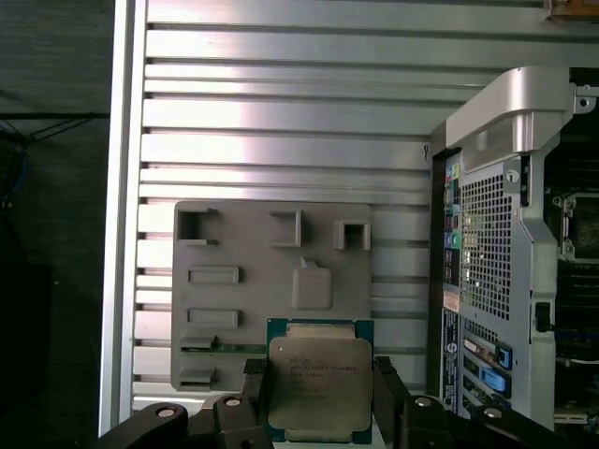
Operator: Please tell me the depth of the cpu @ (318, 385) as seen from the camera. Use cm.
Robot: 15.1 cm
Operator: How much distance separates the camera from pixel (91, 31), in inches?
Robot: 51.1 in
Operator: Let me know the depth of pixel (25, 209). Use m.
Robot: 1.274 m
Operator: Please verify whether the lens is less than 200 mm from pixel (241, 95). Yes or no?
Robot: no
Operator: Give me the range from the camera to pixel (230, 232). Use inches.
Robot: 16.1 in
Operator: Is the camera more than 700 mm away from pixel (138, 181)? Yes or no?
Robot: no
